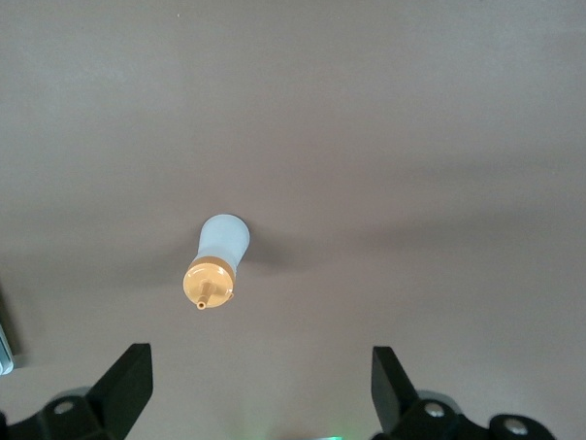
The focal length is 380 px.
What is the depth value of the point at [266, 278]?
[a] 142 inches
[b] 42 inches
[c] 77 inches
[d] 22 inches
[d] 22 inches
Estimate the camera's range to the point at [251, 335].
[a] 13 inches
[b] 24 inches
[b] 24 inches
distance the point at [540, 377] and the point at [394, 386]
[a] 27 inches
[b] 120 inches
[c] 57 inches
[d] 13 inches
[a] 27 inches
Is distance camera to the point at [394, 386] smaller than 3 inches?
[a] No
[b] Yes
[a] No
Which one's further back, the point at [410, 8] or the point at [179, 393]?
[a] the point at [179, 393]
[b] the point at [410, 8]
[a] the point at [179, 393]
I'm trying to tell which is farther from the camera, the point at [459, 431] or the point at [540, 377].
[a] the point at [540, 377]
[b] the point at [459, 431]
[a] the point at [540, 377]
